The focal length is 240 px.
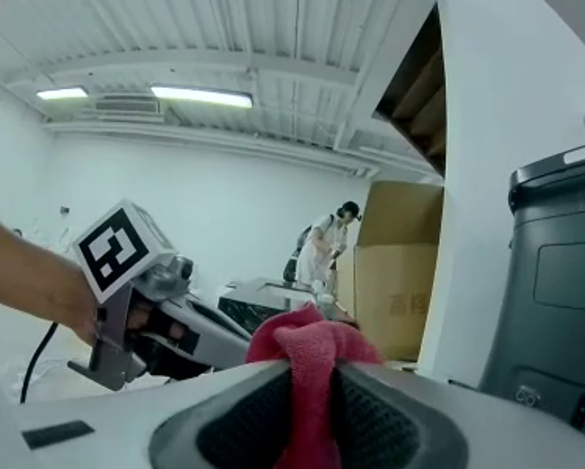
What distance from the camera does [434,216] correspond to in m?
0.803

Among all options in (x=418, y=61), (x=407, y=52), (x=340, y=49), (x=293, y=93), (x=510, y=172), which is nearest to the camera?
(x=510, y=172)

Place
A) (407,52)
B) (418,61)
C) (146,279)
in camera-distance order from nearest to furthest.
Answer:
(146,279) < (407,52) < (418,61)

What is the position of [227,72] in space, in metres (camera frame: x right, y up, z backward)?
(-0.713, 1.721, -2.233)

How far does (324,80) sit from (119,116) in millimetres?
2926

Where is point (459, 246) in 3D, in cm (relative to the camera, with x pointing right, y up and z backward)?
(51.7, -3.3, -63.3)

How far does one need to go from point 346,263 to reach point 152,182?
3385 millimetres

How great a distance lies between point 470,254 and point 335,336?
0.745m

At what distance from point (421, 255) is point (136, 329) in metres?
0.939

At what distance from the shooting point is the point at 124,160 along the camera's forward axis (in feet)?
10.828

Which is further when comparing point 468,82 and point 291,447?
point 468,82

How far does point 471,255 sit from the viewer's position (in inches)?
24.67

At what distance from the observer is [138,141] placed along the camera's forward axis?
3.361 m

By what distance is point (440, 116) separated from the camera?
182.5 centimetres

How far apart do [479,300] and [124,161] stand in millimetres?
4447

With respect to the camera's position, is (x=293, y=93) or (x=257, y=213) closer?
(x=293, y=93)

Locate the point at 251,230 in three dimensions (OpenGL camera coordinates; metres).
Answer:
(-0.571, 0.055, -3.237)

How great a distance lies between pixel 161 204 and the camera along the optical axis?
3.252 metres

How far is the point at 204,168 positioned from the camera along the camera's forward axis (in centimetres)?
336.9

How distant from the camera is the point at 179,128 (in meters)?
3.082

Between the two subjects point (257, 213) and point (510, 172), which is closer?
point (510, 172)

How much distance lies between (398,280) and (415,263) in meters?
0.101

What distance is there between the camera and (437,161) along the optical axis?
221.7 cm
